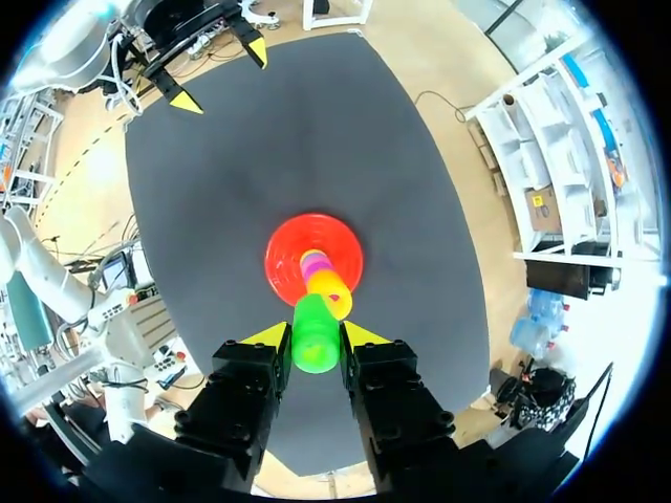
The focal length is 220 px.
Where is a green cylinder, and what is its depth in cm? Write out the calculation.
Pixel: (316, 329)
Edge pixels: (291, 334), (339, 334)
Size in pixels = 339 - 291 = 48 px
Actual size ≈ 2.3 cm
Depth = focal length · actual size / size in pixels = 220 · 2.3 / 48 = 10.5 cm
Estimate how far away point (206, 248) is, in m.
0.375
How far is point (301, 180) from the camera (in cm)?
38.6
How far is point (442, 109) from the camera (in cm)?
115.7
